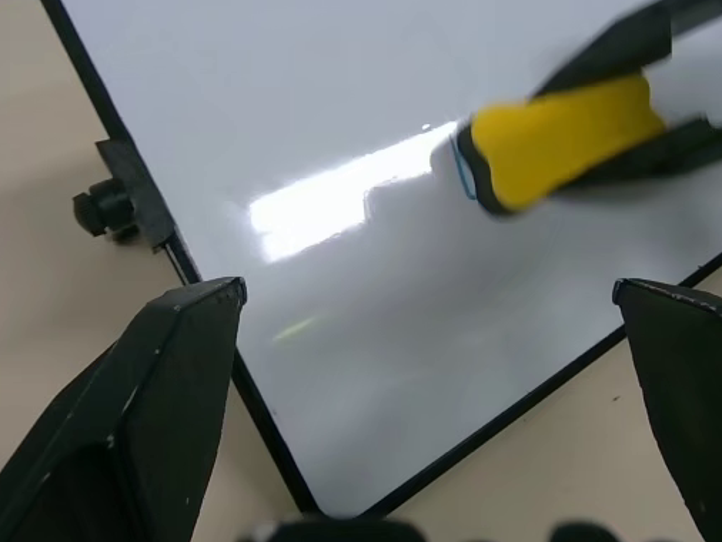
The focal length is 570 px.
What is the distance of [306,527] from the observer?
5.3 centimetres

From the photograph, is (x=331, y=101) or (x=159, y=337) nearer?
(x=159, y=337)

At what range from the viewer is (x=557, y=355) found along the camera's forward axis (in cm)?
19.2

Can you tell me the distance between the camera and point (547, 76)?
209 millimetres

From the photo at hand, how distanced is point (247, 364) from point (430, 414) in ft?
0.19

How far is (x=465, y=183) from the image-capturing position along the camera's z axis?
19.0 cm

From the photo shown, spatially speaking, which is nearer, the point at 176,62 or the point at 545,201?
the point at 176,62

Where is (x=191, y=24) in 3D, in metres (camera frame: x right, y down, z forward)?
(-0.051, -0.075, 0.169)

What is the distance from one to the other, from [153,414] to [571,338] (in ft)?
0.53

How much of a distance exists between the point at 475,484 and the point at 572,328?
2.49 inches

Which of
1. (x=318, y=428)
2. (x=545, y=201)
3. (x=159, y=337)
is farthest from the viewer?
(x=545, y=201)

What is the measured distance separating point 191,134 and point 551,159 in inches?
4.33

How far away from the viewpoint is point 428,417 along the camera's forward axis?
0.17 meters

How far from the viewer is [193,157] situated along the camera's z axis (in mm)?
163

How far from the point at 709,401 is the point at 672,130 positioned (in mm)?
121

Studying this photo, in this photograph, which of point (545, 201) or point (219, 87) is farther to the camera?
point (545, 201)

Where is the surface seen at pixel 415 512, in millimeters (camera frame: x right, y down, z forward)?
(16, 72, 169)

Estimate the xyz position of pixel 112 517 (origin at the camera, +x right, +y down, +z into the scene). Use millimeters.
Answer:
(-27, 27, 64)

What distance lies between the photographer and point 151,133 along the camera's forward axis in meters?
0.16

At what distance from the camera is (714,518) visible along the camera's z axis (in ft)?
0.24

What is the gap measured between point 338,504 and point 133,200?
0.10 metres

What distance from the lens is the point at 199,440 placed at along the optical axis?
0.08 meters

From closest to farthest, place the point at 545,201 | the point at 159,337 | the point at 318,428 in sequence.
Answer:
1. the point at 159,337
2. the point at 318,428
3. the point at 545,201
